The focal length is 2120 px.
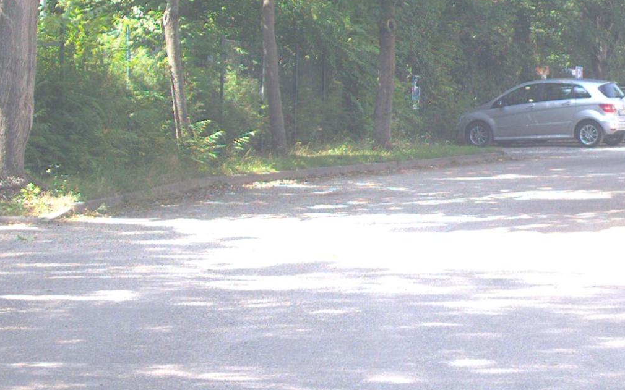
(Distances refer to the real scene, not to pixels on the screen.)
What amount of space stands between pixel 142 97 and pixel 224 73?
6825 millimetres

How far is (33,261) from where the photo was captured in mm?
18353

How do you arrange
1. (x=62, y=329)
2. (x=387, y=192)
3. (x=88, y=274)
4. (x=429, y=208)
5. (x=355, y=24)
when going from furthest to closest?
(x=355, y=24), (x=387, y=192), (x=429, y=208), (x=88, y=274), (x=62, y=329)

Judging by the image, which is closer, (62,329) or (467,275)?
(62,329)

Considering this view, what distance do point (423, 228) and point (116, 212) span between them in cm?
350

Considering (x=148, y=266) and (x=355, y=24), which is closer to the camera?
(x=148, y=266)

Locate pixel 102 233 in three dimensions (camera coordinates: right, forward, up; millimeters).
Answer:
(-2091, 21239, -380)

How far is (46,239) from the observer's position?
20527mm

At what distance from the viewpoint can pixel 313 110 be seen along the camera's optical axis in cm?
4023

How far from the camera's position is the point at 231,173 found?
2884 cm

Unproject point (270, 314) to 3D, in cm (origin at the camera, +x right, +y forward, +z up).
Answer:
(-28, 1453, -81)

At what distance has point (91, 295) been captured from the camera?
15611 mm

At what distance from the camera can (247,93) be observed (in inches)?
1388

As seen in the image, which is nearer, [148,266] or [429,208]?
[148,266]

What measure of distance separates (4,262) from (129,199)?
5917 mm

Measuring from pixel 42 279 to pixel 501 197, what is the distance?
10669 millimetres

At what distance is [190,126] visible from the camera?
28307 millimetres

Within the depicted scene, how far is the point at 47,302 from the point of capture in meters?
15.1

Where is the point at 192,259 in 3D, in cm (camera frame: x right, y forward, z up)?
(-105, 1856, -56)

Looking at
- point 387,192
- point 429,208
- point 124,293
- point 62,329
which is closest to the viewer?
point 62,329

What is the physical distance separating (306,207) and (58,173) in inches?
114

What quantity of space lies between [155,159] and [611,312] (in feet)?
44.8

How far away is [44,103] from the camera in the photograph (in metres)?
23.1
